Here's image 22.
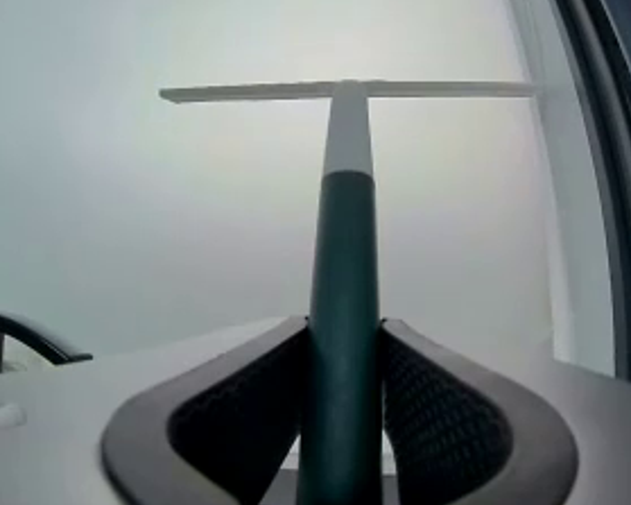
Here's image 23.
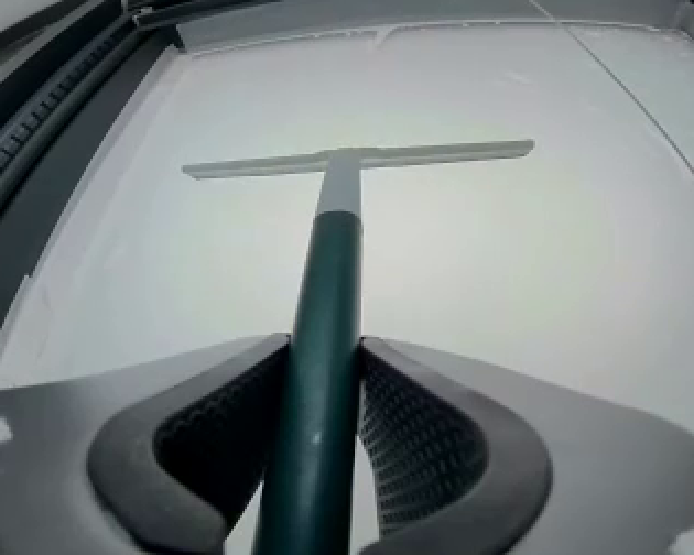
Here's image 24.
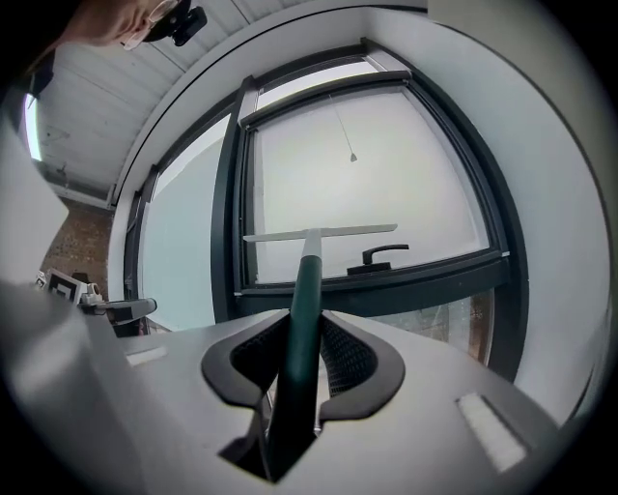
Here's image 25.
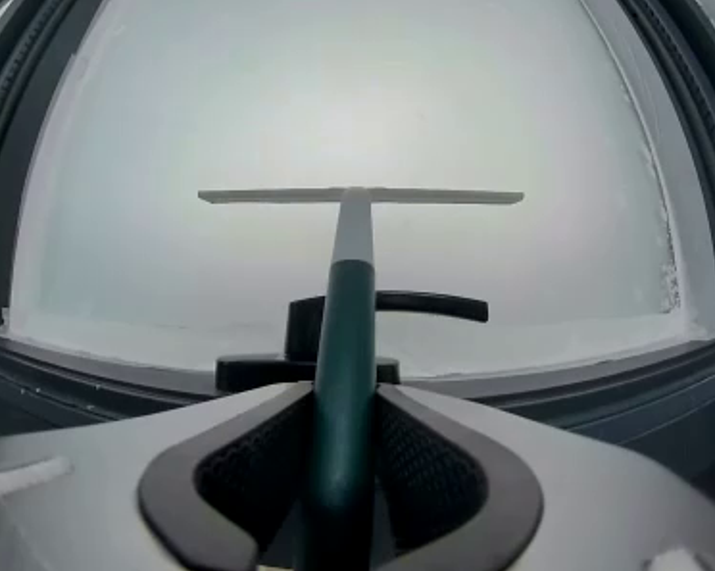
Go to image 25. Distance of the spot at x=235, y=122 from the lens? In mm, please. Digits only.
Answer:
228
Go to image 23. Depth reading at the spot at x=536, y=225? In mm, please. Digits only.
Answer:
191
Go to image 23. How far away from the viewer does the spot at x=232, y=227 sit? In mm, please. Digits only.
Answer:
216
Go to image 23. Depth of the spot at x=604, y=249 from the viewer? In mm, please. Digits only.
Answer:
177
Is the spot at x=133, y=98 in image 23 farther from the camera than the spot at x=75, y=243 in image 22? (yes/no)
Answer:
yes
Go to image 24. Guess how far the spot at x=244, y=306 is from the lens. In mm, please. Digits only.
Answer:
430
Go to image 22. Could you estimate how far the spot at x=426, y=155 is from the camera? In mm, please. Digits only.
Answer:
198
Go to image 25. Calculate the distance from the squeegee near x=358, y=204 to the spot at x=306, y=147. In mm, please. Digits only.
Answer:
114
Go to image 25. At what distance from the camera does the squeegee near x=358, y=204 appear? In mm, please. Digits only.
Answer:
149
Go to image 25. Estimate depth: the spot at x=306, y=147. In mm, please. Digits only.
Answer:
225
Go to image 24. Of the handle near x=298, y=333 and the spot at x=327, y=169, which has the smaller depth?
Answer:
handle near x=298, y=333
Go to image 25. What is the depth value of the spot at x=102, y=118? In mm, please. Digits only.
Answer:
231
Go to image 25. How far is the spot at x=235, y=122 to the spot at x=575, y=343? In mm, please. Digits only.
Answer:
355
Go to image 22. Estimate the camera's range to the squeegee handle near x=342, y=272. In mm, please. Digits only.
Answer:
107
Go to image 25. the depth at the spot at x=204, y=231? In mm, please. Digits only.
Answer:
220
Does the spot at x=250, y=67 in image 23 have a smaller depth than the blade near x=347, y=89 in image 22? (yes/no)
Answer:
no
